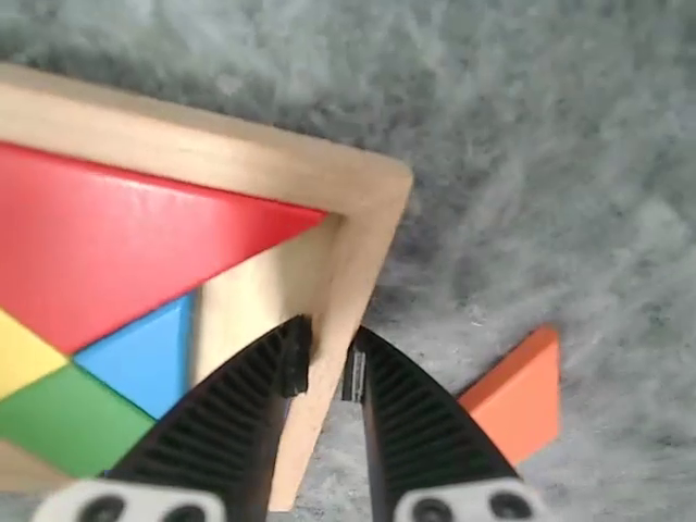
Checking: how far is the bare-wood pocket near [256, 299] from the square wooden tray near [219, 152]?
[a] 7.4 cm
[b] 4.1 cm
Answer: b
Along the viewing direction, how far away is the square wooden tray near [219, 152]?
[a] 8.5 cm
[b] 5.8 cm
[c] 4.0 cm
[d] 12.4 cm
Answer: a
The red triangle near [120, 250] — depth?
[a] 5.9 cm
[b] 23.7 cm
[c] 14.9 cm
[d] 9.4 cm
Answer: d
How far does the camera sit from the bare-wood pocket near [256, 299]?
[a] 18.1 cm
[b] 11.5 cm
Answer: b
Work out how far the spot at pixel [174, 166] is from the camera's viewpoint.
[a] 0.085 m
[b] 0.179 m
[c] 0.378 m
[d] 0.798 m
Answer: a
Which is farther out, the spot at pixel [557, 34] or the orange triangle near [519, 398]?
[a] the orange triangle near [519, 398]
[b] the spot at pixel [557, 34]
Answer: a
